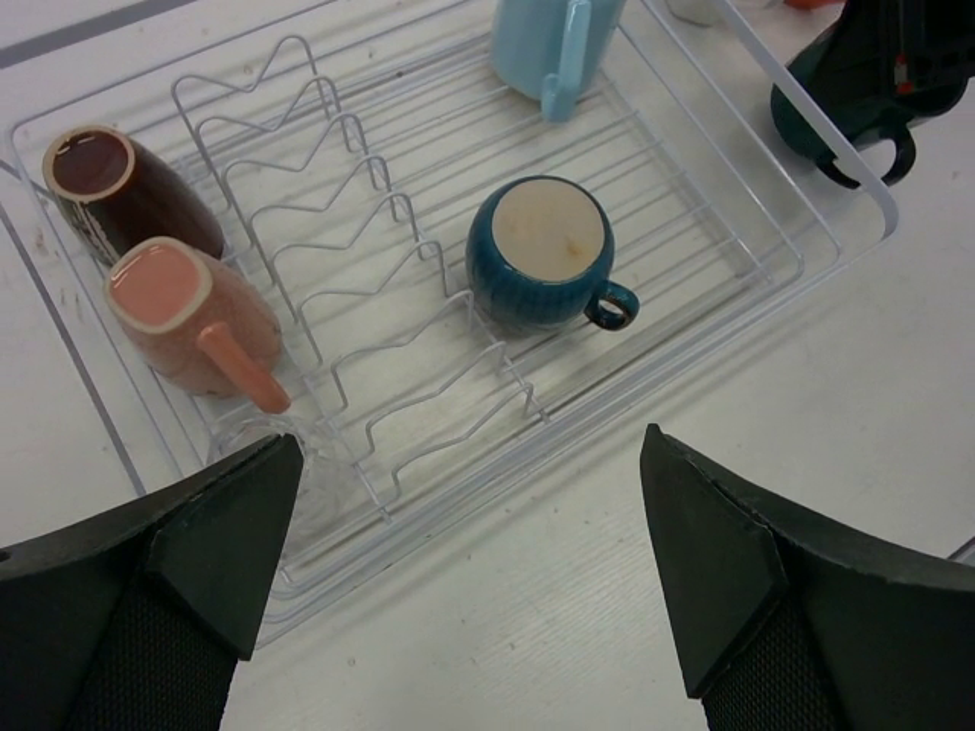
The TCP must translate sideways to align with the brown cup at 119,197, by 17cm left.
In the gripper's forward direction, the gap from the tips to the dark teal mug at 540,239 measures 18cm.
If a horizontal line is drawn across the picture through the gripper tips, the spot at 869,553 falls below it.
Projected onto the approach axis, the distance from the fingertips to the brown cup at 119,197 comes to 17cm.
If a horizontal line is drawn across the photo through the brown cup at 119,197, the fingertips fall below it.
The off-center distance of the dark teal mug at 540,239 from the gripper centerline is 3cm right.
